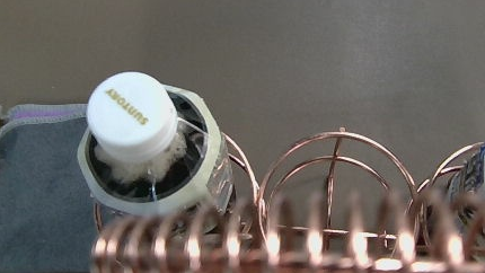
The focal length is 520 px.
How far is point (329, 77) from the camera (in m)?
0.418
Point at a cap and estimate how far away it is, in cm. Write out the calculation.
Position in the image: (132, 117)
Endpoints: (106, 80), (158, 153)
Size in pixels = sqrt((158 - 106)**2 + (153 - 80)**2) = 90 px
Physical size ~ 3.2 cm
Distance from the camera = focal length * physical size / size in pixels = 520 * 3.2 / 90 = 18.5 cm
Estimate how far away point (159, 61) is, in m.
0.427
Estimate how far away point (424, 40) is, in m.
0.426
